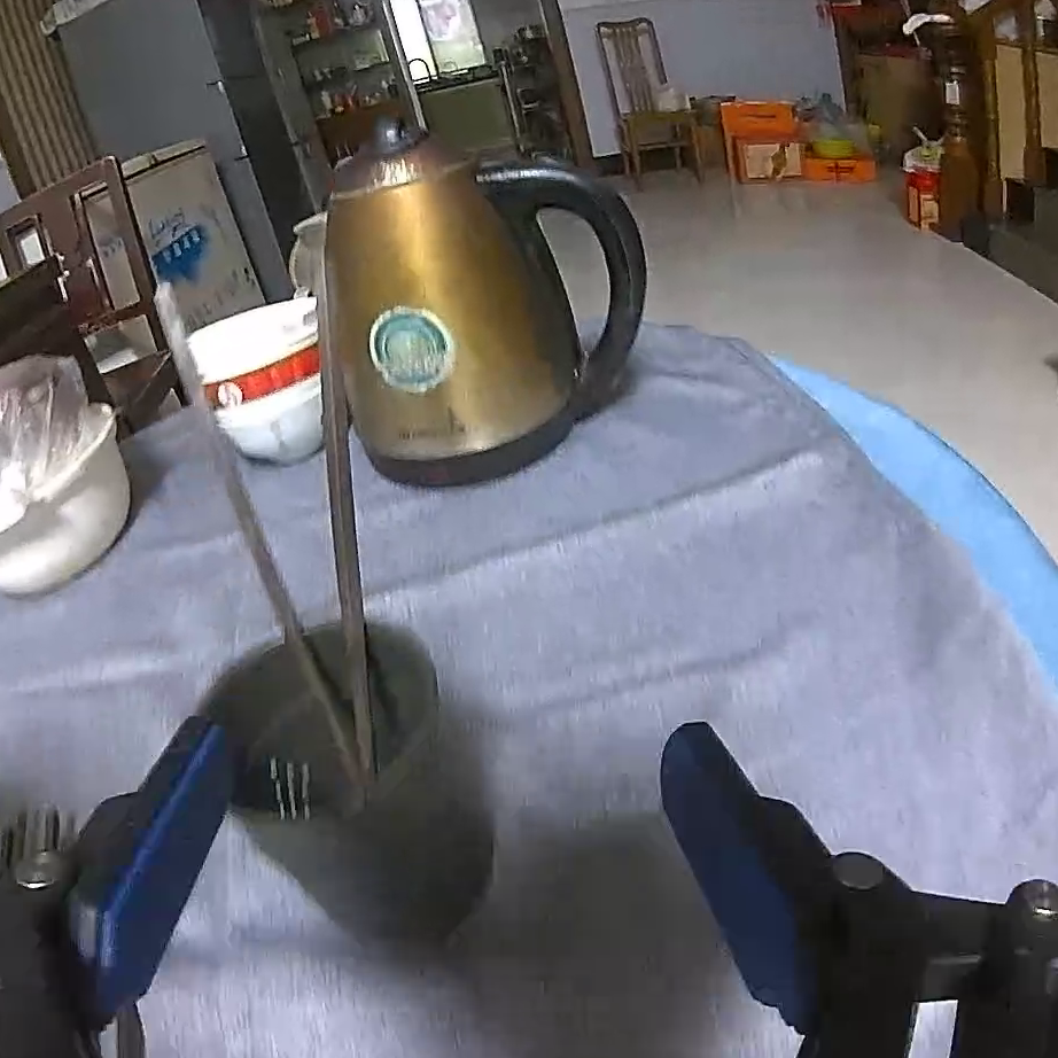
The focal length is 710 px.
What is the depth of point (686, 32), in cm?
332.1
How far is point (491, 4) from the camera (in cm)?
360.2
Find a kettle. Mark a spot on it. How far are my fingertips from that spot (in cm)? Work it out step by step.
Where the fingertips would meet: pixel (444, 731), depth ≈ 12.9 cm
Kettle: pixel (460, 325), depth ≈ 40.1 cm
Ahead = object depth - fingertip depth = 40.1 - 12.9 = 27.2 cm
Right of the fingertips ≈ 1.2 cm
Down from the fingertips ≈ -16.0 cm
Total distance = √(ahead² + right² + down²) = √(27.2² + 1.2² + (-16.0)²) = 31.6 cm
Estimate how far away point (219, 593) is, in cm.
43.7
